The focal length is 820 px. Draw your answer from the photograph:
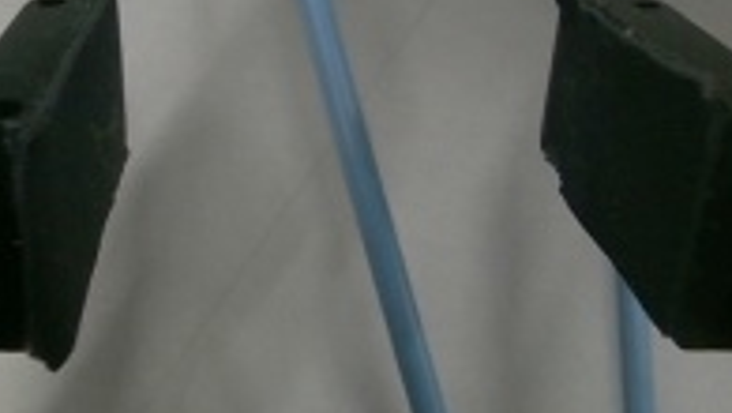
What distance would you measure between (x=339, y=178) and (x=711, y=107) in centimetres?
7.0

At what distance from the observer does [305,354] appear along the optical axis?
0.134m

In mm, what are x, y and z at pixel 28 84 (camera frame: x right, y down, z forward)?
(-34, -12, 77)

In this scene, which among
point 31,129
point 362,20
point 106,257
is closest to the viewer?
point 31,129

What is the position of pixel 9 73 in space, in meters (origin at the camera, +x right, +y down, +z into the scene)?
(-0.036, -0.013, 0.079)

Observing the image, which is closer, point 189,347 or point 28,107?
point 28,107

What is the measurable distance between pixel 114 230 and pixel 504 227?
0.220ft

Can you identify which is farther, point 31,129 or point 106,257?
point 106,257

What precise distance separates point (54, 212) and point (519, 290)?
89 mm

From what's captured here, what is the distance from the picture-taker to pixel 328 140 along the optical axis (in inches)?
5.57

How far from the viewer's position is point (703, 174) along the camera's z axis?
83 mm

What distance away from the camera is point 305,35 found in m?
0.144

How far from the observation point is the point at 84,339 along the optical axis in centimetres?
12.4

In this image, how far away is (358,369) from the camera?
13.6cm

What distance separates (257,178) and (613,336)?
2.67 inches

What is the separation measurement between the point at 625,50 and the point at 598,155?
1.4 centimetres

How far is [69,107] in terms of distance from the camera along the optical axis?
0.082 meters

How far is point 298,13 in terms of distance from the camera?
0.473 feet

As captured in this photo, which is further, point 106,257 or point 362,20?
point 362,20

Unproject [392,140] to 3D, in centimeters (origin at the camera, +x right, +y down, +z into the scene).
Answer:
(0.4, -1.2, 14.5)

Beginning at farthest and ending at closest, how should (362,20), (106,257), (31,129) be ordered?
1. (362,20)
2. (106,257)
3. (31,129)

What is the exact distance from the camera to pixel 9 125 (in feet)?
0.229
